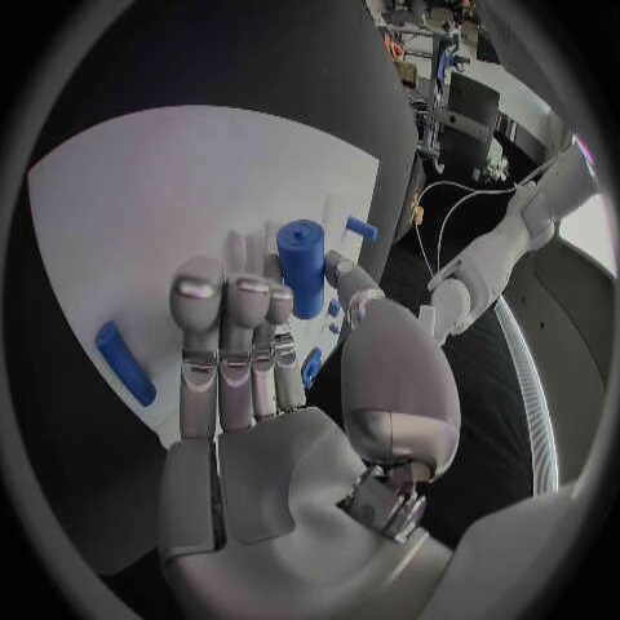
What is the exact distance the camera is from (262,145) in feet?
0.319

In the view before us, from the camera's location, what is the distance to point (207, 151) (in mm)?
74

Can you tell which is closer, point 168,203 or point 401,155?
point 168,203

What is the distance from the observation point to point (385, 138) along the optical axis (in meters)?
0.237

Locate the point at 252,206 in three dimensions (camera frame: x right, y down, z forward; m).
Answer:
(-0.037, -0.059, 0.113)

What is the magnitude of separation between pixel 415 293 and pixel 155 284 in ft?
6.902

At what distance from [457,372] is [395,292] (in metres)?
0.873

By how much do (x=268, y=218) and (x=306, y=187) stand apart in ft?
0.155

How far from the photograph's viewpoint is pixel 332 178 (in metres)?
0.167

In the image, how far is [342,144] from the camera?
156 mm

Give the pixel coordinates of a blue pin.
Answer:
(124, 363)

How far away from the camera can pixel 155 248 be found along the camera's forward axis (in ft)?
0.240

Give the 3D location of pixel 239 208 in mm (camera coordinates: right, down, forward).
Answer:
(-44, -54, 106)

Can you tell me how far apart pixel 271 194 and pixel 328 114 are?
3.69 inches

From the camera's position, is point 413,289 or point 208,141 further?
point 413,289

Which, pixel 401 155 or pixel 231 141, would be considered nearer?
pixel 231 141

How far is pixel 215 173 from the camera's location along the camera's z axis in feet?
0.273

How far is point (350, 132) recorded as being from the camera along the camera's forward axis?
163mm
